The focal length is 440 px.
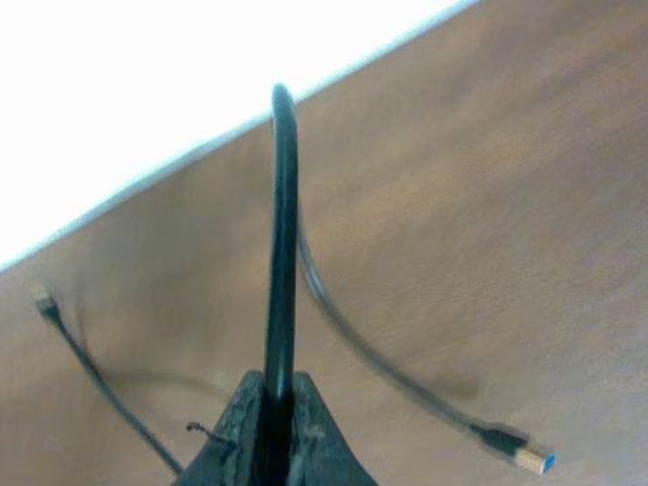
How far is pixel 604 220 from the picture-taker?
0.271m

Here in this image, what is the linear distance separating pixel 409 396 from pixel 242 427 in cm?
23.4

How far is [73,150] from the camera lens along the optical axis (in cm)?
34.7

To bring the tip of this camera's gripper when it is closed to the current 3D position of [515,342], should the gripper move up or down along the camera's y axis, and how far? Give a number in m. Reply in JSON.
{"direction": "down", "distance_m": 0.024}

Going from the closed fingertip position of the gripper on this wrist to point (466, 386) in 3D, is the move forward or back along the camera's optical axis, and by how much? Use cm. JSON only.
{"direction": "forward", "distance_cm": 17.8}

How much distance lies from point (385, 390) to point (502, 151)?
0.173m

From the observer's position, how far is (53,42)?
0.260 m

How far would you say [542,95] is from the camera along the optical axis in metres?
0.300

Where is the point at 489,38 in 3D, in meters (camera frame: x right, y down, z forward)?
(0.116, -0.145, 0.322)

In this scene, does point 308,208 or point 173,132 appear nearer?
point 308,208

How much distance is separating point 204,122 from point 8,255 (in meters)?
0.282

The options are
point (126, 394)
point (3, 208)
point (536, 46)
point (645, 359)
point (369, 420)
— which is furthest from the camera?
point (3, 208)

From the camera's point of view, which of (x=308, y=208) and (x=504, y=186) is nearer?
(x=504, y=186)

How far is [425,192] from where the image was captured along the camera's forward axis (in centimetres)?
31.0

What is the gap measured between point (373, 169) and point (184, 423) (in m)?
0.240

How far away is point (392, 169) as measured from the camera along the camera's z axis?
0.322 meters

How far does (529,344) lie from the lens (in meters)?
0.267

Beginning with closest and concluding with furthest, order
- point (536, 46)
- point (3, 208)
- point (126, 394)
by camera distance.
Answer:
point (536, 46), point (126, 394), point (3, 208)

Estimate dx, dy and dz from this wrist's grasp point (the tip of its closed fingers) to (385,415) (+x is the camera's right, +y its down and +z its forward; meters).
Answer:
(0.048, 0.075, 0.188)

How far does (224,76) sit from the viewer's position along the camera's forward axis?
33.3cm

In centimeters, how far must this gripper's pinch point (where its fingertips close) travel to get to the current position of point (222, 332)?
25.5

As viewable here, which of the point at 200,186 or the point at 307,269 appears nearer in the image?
the point at 307,269

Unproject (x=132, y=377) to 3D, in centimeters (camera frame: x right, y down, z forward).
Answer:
(-16.1, 11.3, 35.4)

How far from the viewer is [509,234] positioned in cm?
28.6

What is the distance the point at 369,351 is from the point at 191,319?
14.8 cm

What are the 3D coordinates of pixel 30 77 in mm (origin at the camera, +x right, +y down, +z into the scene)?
(-199, -113, 276)

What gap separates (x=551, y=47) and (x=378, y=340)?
0.226 meters
